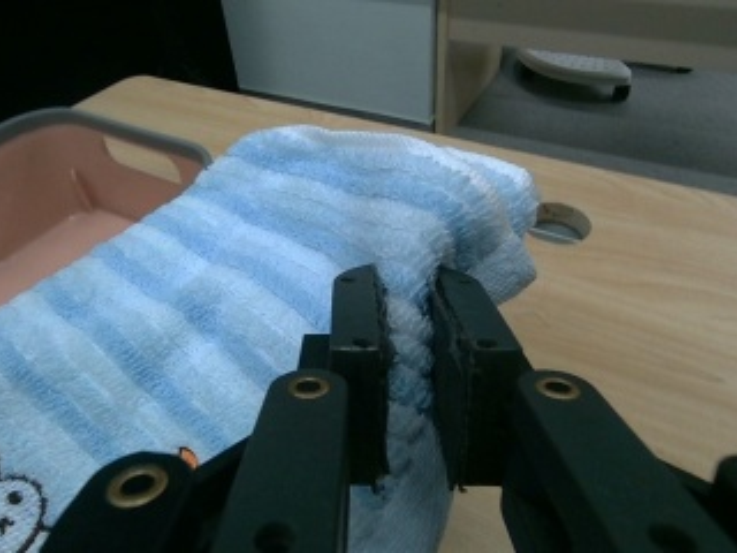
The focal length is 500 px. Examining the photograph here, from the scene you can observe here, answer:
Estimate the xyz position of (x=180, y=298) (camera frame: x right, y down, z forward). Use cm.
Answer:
(-4.5, 0.5, 11.9)

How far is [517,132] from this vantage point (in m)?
1.586

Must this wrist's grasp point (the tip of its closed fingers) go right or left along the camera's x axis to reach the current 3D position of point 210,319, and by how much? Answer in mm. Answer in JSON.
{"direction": "left", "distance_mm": 42}

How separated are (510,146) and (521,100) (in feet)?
0.995

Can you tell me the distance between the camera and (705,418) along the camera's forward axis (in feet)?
0.835

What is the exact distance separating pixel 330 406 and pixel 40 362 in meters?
0.072

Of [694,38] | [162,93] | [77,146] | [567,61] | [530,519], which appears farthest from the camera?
[567,61]

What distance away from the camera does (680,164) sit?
55.23 inches

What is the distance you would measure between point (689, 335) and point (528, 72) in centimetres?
181.6

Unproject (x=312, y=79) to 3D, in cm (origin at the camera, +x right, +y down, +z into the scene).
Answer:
(-18.2, -63.4, 160.5)

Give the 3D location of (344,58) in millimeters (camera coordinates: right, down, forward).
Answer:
(-74, -658, 1508)

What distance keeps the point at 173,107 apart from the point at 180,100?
0.058 ft

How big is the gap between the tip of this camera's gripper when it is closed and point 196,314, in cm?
4.6

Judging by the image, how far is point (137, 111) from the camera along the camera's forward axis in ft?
1.813

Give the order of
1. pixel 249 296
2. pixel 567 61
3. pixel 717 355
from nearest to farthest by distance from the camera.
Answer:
pixel 249 296, pixel 717 355, pixel 567 61

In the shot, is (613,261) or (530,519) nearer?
(530,519)

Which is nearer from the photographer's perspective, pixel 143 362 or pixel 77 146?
pixel 143 362

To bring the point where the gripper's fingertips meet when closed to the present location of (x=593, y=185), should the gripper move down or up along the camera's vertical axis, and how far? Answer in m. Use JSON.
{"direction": "up", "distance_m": 0.079}

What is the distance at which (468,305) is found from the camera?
92 mm

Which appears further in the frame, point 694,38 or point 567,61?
point 567,61

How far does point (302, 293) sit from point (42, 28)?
1.659 m

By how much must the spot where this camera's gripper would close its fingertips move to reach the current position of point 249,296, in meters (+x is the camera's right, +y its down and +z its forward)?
(-0.034, -0.002, 0.004)

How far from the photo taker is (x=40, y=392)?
0.319 ft

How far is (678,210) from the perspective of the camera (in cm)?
37.1

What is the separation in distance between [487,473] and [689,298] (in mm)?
294

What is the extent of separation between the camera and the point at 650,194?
387 millimetres

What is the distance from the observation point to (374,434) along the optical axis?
0.255ft
